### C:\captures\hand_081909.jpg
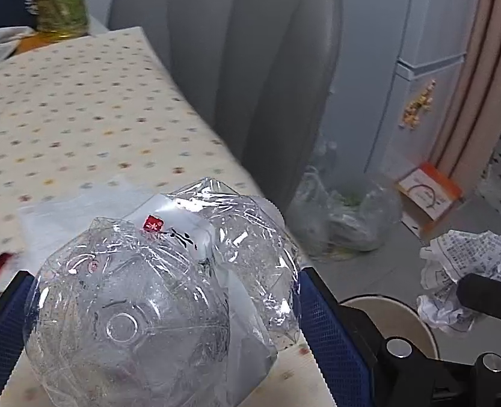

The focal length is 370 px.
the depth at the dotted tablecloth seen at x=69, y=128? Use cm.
32.9
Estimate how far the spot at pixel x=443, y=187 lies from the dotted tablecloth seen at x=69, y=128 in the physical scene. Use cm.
135.8
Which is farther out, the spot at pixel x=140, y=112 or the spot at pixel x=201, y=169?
spot at pixel x=140, y=112
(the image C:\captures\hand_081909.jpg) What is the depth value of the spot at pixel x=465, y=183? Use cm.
132.5
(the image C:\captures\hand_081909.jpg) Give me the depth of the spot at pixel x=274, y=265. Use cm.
12.9
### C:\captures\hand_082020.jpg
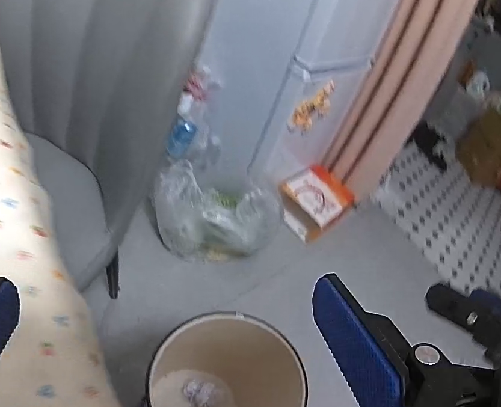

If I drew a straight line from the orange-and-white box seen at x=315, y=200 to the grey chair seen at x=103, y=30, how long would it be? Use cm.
96.2
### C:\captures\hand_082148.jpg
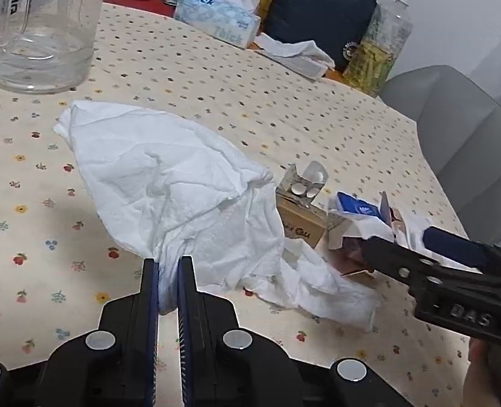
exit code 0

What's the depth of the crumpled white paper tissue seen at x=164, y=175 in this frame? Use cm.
12.4
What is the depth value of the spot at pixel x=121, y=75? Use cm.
36.6
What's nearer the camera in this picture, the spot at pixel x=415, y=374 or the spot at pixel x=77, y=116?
spot at pixel x=77, y=116
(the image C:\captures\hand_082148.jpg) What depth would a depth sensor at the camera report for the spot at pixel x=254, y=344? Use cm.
8.0
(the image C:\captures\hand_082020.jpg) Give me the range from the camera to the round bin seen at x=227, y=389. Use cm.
67.0
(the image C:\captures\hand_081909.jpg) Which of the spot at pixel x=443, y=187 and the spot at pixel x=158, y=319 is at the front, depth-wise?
spot at pixel x=158, y=319
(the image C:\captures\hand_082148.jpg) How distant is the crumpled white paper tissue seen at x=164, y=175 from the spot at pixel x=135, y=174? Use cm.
1.0
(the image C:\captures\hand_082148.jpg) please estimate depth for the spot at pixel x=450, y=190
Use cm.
77.5
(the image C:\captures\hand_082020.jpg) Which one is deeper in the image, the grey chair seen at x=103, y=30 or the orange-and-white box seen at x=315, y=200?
orange-and-white box
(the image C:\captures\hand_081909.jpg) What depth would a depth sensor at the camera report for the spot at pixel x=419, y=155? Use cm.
131.5
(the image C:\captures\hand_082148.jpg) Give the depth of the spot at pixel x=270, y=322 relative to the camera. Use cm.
22.5
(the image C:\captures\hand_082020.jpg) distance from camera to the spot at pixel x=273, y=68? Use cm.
96.0
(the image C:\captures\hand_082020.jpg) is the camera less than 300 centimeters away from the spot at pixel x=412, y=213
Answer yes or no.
yes
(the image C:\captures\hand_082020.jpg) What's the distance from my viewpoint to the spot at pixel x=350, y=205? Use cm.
141.2
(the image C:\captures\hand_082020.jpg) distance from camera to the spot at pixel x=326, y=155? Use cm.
145.7
